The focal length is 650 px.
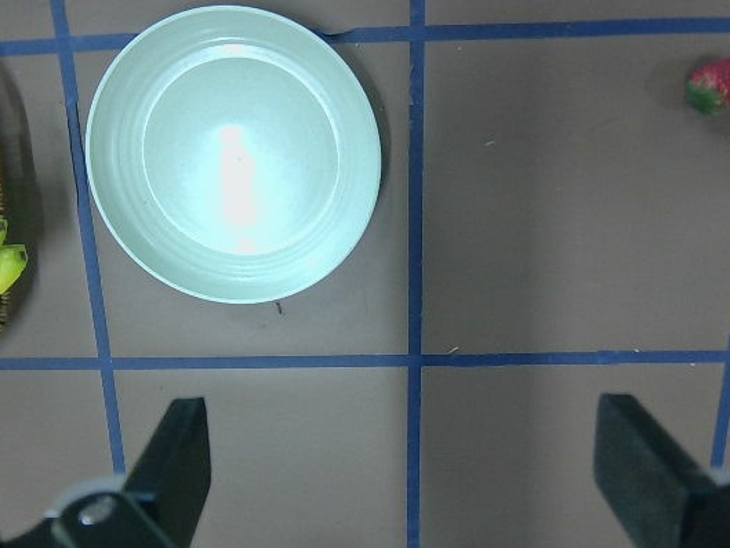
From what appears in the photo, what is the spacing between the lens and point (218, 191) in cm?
44.9

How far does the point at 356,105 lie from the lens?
16.51 inches

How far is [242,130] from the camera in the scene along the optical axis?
1.430ft

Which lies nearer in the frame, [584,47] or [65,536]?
[65,536]

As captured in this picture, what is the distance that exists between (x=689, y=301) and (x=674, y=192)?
0.275 feet

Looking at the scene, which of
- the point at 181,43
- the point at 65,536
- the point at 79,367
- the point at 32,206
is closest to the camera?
the point at 65,536

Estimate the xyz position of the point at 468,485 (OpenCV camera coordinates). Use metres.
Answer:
(0.083, 0.170, 0.527)

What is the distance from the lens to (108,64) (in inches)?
16.92

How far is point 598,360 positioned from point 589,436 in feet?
0.213

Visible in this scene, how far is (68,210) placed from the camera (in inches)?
18.16

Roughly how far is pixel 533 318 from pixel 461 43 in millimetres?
204

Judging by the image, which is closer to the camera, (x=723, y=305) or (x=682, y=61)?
(x=682, y=61)

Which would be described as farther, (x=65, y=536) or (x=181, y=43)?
(x=181, y=43)

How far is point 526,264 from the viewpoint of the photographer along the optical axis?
18.52 inches

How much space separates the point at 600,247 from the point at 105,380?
38.7cm

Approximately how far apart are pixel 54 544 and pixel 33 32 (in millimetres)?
426

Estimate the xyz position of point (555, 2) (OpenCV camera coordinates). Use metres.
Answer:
(0.124, -0.177, 0.416)

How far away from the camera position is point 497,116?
439 mm

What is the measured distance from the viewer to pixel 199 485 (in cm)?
13.7

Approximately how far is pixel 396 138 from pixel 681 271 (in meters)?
0.228

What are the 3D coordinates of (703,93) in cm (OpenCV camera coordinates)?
(21.6, -11.5, 41.1)

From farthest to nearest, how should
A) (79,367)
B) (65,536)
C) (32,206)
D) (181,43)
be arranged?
(79,367)
(32,206)
(181,43)
(65,536)

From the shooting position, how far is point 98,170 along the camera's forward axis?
42.9cm
